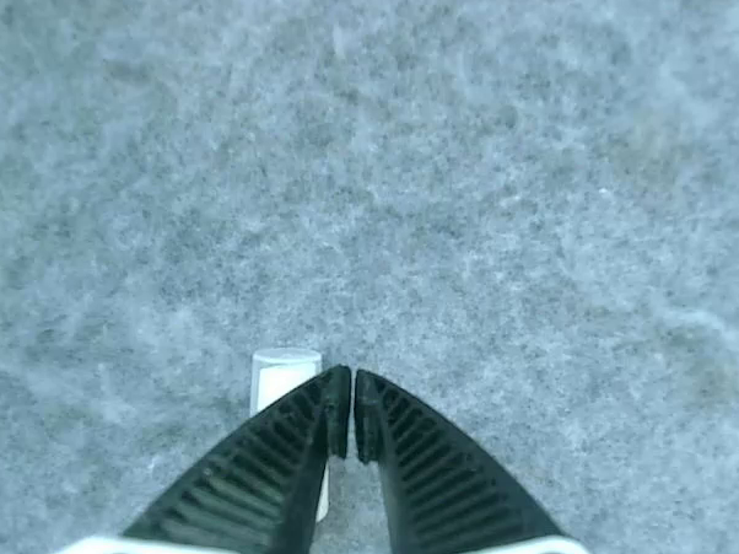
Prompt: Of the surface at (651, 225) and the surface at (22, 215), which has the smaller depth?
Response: surface at (651, 225)

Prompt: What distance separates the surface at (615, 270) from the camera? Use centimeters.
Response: 13.4

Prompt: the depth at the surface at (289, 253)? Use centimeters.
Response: 14.5

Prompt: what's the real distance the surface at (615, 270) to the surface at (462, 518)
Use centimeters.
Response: 7.8

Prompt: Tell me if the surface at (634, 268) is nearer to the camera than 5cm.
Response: No.

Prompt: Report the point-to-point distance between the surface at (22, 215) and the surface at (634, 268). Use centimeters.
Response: 16.0

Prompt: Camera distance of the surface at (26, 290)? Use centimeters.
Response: 15.6

